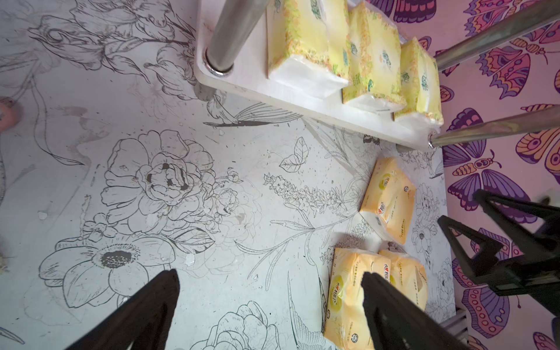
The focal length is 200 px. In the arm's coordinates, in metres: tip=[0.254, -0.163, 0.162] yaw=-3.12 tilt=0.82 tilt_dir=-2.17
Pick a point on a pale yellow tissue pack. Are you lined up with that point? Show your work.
Pale yellow tissue pack: at (306, 24)
Going straight down, the gripper lands at: (200, 240)
Gap right in the picture: about 0.060 m
Gap up in the picture: about 0.193 m
Picture right, in the arm's axes = (cos(yaw), sin(yaw)) = (cos(-3.12), sin(-3.12)) = (-1.000, -0.022)
Picture up, in the arm's axes = (-sin(yaw), cos(yaw)) = (0.022, -1.000)
Move = gap right * picture right + gap up * picture up = 0.060 * (-1.000, -0.022) + 0.193 * (0.022, -1.000) = (-0.056, -0.194) m
New position = tip + move = (0.254, -0.163) + (-0.056, -0.194) = (0.198, -0.357) m
Distance to move = sqrt((-0.056)^2 + (-0.194)^2) = 0.202 m
Lined up (within 0.02 m)? 0.202 >= 0.02, so no
